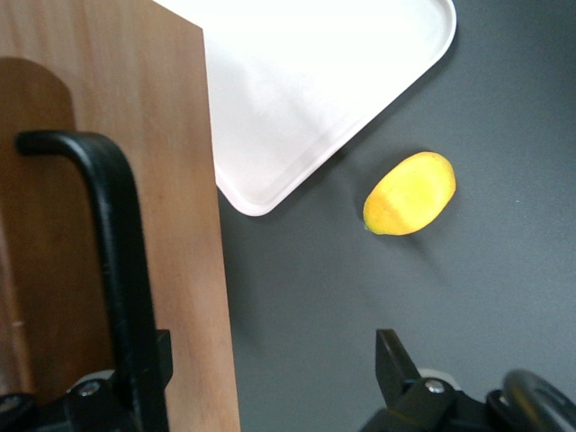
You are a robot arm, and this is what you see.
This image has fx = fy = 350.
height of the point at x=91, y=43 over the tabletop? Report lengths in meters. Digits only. 0.229
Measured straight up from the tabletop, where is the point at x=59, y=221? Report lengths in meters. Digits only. 0.256
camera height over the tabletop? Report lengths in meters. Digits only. 0.337
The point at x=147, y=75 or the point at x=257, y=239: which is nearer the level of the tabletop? point at x=257, y=239
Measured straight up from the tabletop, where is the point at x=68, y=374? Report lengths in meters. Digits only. 0.264
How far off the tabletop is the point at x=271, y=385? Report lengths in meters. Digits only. 0.000
